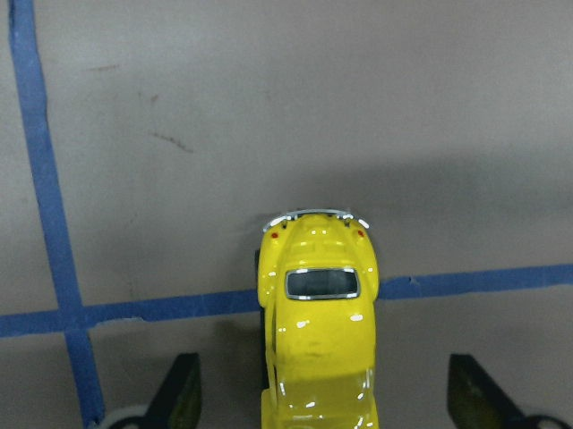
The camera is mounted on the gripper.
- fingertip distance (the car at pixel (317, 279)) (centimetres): 3.7
